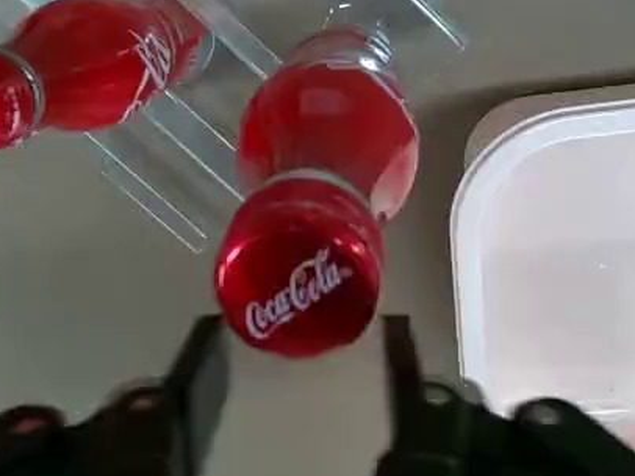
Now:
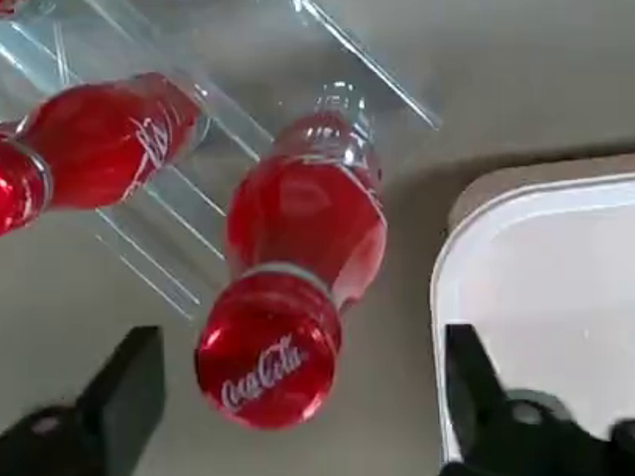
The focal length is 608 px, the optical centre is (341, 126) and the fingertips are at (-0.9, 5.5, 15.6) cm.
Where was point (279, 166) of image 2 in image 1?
[297, 73]
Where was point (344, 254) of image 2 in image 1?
[380, 161]
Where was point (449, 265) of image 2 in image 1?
[474, 190]
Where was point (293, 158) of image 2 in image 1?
[313, 64]
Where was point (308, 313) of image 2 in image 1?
[347, 222]
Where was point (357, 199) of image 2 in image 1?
[388, 106]
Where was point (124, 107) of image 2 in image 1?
[122, 18]
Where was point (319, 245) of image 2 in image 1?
[351, 150]
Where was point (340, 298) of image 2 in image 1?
[376, 210]
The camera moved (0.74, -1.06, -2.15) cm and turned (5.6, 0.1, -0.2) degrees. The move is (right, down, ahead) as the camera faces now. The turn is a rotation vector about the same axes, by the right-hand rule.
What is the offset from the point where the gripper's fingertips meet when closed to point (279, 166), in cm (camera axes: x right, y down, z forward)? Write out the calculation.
Match in image 1: (297, 73)
Lens distortion: small
Without the rotation = (297, 73) rotated by (-5.6, -0.1, 0.2) degrees = (296, 132)
Disparity in y = 132 − 166 = -34 px
Pixels from centre = 132 − 126 = 6 px
Depth = (focal length × move down − pixels from centre × move ahead) ÷ disparity = (608 × (-1.06) − 6 × (-2.15)) ÷ (-34) = (-644.48 − (-12.9)) ÷ (-34) = -631.58 ÷ (-34) = 18.6 cm
Right of the camera = (x − centre x) × depth ÷ focal length = (279 − 341) × 18.6 ÷ 608 = -1.9 cm
Down from the camera = (y − centre y) × depth ÷ focal length = (166 − 126) × 18.6 ÷ 608 = 1.2 cm
From the fingertips = (right, down, depth) − fingertips = (-1.9, 1.2, 18.6) − (-0.9, 5.5, 15.6) = (-1.0, -4.3, 3.0) cm
Between the fingers? no
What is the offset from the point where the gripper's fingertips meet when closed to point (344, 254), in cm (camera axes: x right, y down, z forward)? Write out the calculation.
Match in image 1: (380, 161)
Lens distortion: small
Without the rotation = (380, 161) rotated by (-5.6, -0.1, 0.2) degrees = (379, 221)
Disparity in x = 379 − 344 = 35 px
Pixels from centre = 379 − 341 = 38 px
Depth = (focal length × move right − pixels from centre × move ahead) ÷ disparity = (608 × 0.74 − 38 × (-2.15)) ÷ 35 = (449.92 − (-81.7)) ÷ 35 = 531.62 ÷ 35 = 15.2 cm
Right of the camera = (x − centre x) × depth ÷ focal length = (344 − 341) × 15.2 ÷ 608 = 0.1 cm
Down from the camera = (y − centre y) × depth ÷ focal length = (254 − 126) × 15.2 ÷ 608 = 3.2 cm
From the fingertips = (right, down, depth) − fingertips = (0.1, 3.2, 15.2) − (-0.9, 5.5, 15.6) = (1.0, -2.3, -0.4) cm
Between the fingers? no
